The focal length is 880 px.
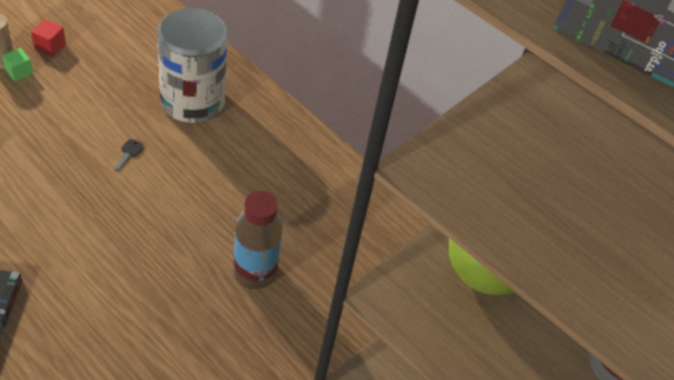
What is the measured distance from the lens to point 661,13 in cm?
38.9

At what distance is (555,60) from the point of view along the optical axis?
16.29 inches

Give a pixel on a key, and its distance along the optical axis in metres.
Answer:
(129, 151), 0.951 metres

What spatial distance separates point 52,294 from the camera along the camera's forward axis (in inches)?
32.79

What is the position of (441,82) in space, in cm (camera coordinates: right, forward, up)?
(13.1, 113.7, 13.7)

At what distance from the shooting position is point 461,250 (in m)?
0.67

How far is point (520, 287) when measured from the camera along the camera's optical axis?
52.0 cm

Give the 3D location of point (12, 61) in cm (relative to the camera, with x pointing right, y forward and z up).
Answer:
(-36.9, 98.5, 14.6)

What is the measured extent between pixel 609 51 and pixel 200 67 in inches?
22.76

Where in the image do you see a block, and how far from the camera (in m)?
(18, 64), 0.984 m

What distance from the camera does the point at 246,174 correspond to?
3.134ft

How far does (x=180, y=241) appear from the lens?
890 millimetres

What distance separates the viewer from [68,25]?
1067mm
